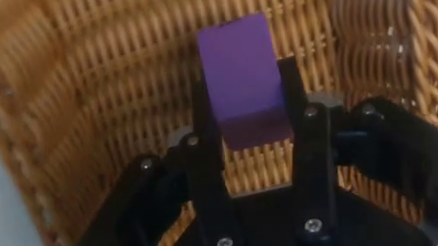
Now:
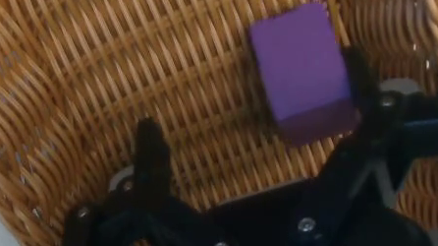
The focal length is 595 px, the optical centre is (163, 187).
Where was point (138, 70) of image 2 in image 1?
[139, 32]
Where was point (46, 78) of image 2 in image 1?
[51, 29]
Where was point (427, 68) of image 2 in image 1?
[402, 54]
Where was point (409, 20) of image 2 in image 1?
[391, 9]
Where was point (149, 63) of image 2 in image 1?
[150, 26]
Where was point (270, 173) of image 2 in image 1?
hidden
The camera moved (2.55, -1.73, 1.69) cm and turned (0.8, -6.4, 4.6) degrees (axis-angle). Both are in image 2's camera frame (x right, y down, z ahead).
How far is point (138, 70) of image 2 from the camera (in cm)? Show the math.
In image 1: (139, 32)
Lens distortion: small
With the camera's turn undone = (139, 32) rotated by (-0.8, 6.4, -4.6) degrees = (193, 41)
Disparity in x = 193 - 138 = 55 px
Pixels from centre = 193 - 163 = 30 px
Depth = (focal length * move right - pixels from centre * move ahead) / disparity = (595 * 2.55 - 30 * 1.69) / 55 = (1517.25 - 50.7) / 55 = 1466.55 / 55 = 26.7 cm
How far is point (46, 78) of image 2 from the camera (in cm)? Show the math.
In image 1: (51, 29)
Lens distortion: small
With the camera's turn undone = (51, 29) rotated by (-0.8, 6.4, -4.6) degrees = (107, 47)
Disparity in x = 107 - 46 = 61 px
Pixels from centre = 107 - 163 = -56 px
Depth = (focal length * move right - pixels from centre * move ahead) / disparity = (595 * 2.55 - (-56) * 1.69) / 61 = (1517.25 - (-94.64)) / 61 = 1611.89 / 61 = 26.4 cm
